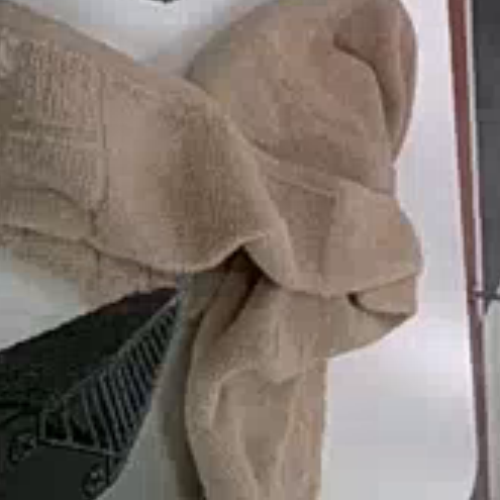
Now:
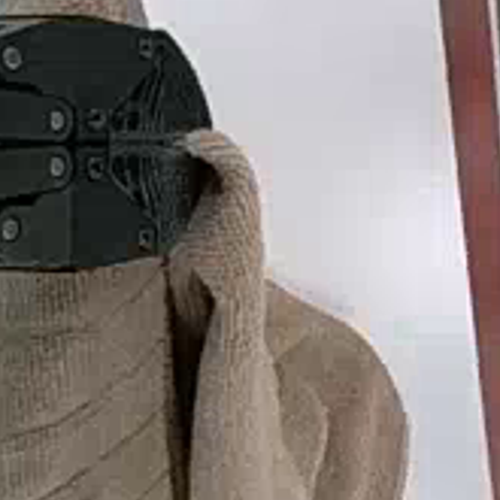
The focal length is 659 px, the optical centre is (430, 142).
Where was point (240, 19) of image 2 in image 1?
out of view
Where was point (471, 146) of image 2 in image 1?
out of view
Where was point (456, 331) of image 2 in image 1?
[433, 24]
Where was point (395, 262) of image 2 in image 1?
out of view
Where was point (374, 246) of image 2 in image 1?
out of view
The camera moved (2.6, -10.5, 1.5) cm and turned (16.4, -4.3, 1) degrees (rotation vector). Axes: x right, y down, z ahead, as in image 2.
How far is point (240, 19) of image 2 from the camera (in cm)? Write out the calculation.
Same point in image 1: out of view, so can't triangulate
Depth ≈ 35.9 cm
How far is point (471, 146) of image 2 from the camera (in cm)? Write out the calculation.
Same point in image 1: out of view, so can't triangulate
Depth ≈ 279.9 cm
